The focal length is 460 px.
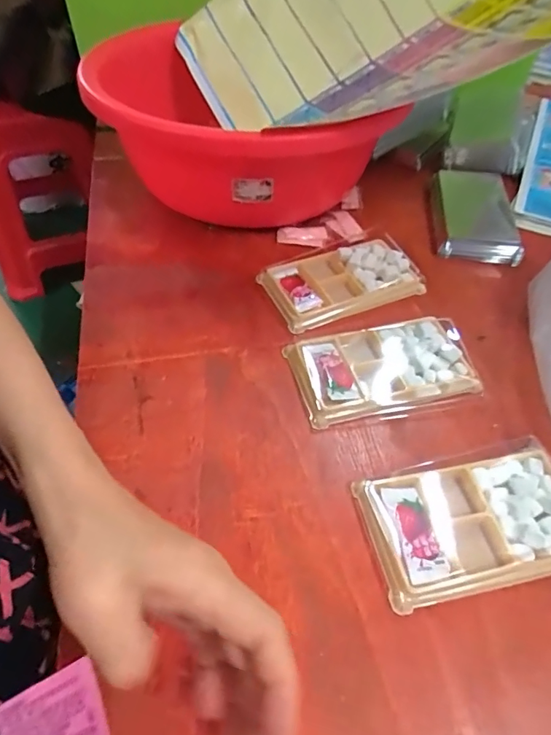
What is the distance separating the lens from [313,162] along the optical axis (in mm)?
375

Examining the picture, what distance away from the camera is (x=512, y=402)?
0.34 metres

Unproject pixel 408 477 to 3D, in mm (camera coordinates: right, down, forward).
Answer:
(86, 72, 303)

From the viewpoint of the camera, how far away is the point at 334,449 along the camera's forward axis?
0.33 meters

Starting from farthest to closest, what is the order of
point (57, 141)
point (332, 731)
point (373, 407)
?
1. point (57, 141)
2. point (373, 407)
3. point (332, 731)

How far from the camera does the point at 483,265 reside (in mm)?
450

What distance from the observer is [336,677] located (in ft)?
0.79

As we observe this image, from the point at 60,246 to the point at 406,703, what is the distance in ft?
4.33

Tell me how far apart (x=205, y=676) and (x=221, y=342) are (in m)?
0.24

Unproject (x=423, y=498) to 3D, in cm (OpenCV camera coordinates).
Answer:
(9.4, 8.4, 29.7)

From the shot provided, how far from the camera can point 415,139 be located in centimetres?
55.6

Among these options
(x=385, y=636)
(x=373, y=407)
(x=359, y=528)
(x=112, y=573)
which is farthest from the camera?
(x=373, y=407)

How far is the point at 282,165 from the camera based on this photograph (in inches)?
14.76

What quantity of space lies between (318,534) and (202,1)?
1.747 ft

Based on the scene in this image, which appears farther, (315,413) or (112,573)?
(315,413)

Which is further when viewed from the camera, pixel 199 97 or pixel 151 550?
pixel 199 97

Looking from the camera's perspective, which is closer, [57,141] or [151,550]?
[151,550]

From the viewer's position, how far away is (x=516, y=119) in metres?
0.57

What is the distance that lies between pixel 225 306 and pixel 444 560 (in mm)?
263

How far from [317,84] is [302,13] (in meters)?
0.09

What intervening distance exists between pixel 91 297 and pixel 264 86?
0.30m

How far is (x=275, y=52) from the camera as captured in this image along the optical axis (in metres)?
0.51

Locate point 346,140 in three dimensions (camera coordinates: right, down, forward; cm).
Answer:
(5.5, -17.5, 36.0)
